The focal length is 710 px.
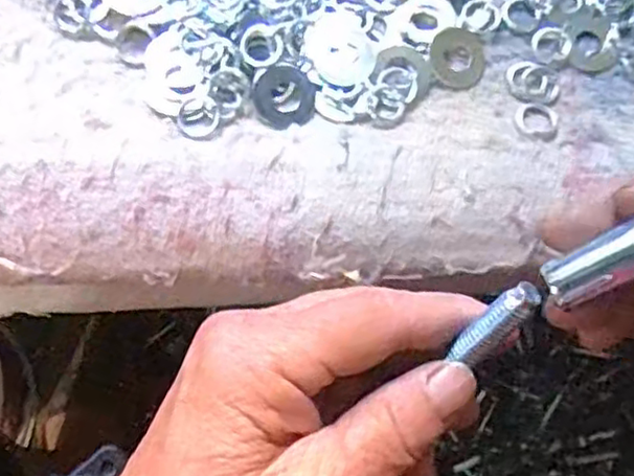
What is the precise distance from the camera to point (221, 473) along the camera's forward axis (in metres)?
0.164

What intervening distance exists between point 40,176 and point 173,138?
0.140ft

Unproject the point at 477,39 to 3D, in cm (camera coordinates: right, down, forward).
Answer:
(5.7, -7.1, 25.5)

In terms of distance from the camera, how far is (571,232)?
0.617ft

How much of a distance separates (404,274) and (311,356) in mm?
64

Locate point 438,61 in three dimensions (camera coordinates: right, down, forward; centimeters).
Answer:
(4.3, -6.2, 25.1)

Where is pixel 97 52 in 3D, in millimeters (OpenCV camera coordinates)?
(-75, -64, 243)

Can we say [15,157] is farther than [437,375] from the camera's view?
Yes

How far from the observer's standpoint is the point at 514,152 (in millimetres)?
239

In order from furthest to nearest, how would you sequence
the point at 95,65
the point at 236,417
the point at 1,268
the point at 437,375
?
1. the point at 95,65
2. the point at 1,268
3. the point at 437,375
4. the point at 236,417

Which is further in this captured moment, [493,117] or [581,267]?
[493,117]

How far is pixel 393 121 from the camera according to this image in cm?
24.3

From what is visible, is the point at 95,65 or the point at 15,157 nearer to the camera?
the point at 15,157

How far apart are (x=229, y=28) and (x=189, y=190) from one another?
0.062 metres

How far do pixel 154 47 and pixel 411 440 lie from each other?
0.502 ft

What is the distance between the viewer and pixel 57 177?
0.217 m

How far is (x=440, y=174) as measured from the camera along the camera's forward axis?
0.234 m

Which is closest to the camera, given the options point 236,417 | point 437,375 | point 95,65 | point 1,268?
point 236,417

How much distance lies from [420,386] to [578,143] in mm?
109

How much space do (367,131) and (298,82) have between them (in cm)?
2.9

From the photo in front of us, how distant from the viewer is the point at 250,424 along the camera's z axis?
0.168 meters

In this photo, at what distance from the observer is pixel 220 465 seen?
0.165 meters

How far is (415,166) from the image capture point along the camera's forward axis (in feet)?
0.768
